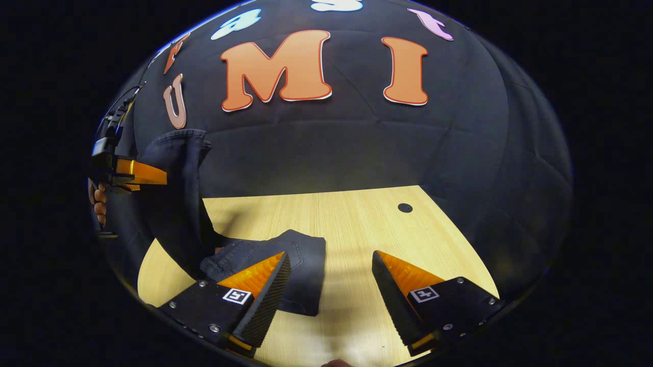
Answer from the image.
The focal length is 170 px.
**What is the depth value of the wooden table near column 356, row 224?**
About 0.471 m

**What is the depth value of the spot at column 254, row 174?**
About 0.579 m

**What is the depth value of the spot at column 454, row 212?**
About 0.643 m

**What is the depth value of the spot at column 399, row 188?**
About 0.634 m

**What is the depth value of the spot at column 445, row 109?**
About 0.396 m

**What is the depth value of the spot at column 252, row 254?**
About 0.350 m

